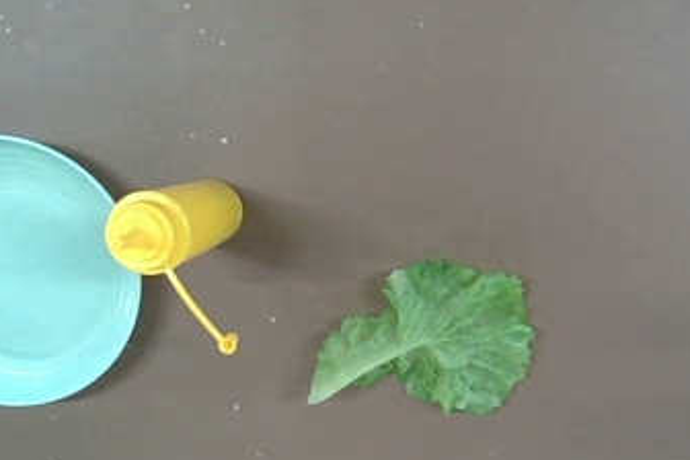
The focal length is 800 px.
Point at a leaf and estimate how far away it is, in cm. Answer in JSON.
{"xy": [456, 335], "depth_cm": 58.3}
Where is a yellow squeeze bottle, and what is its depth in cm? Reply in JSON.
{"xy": [161, 228], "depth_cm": 43.5}
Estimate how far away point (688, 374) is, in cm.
60.8
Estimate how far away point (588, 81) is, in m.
0.57
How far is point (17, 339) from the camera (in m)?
0.59
